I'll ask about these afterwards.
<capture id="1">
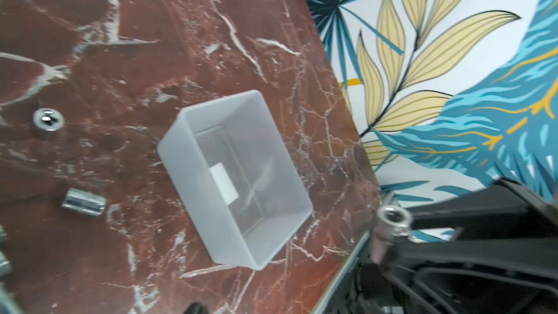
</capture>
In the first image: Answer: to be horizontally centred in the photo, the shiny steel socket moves right.
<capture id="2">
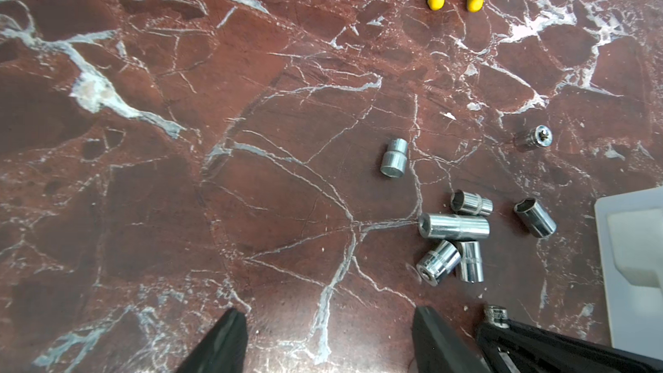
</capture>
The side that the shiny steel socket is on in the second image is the right.
